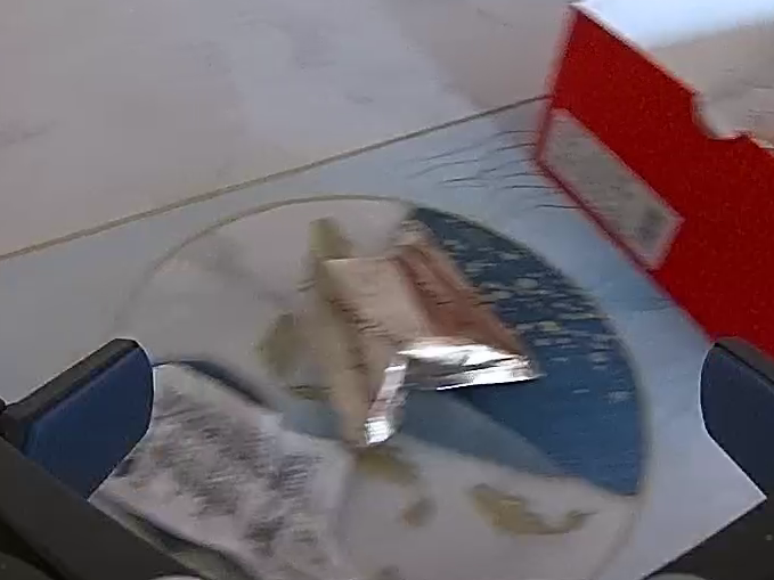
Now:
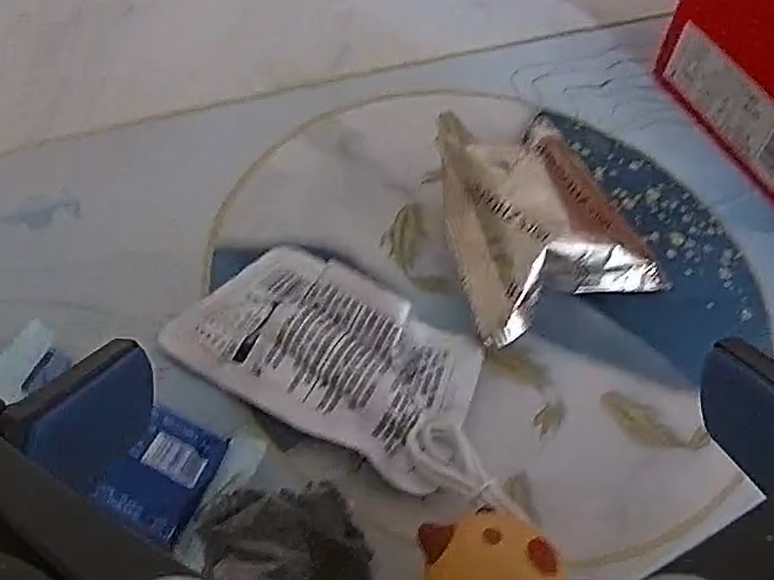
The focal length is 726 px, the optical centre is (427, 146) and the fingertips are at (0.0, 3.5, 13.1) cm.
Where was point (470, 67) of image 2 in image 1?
[350, 169]
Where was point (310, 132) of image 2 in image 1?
[192, 248]
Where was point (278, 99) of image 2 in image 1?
[163, 216]
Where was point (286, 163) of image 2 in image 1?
[168, 281]
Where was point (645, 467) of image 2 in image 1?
[511, 555]
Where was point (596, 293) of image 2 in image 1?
[464, 388]
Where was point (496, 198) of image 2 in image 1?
[355, 310]
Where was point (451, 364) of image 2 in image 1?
[322, 467]
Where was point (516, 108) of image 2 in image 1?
[392, 208]
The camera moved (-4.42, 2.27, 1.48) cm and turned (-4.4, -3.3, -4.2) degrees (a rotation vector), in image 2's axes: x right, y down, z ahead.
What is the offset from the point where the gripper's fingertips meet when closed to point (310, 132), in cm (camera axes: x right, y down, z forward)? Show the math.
Match in image 1: (192, 248)
Lens distortion: too large to triangulate
Depth ≈ 33.8 cm
Right of the camera = (x − centre x) × depth / focal length = (310 − 427) × 33.8 / 726 = -5.4 cm
Down from the camera = (y − centre y) × depth / focal length = (132 − 146) × 33.8 / 726 = -0.7 cm
From the fingertips = (right, down, depth) − fingertips = (-5.4, -0.7, 33.8) − (0.0, 3.5, 13.1) = (-5.4, -4.2, 20.7) cm
Is that point where the fingertips would close? no
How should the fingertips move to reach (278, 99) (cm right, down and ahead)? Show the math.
Match in image 1: (163, 216)
Lens distortion: too large to triangulate
Depth ≈ 35.0 cm
Right of the camera = (x − centre x) × depth / focal length = (278 − 427) × 35.0 / 726 = -7.2 cm
Down from the camera = (y − centre y) × depth / focal length = (99 − 146) × 35.0 / 726 = -2.3 cm
From the fingertips = (right, down, depth) − fingertips = (-7.2, -2.3, 35.0) − (0.0, 3.5, 13.1) = (-7.2, -5.8, 21.9) cm
Is that point where the fingertips would close? no
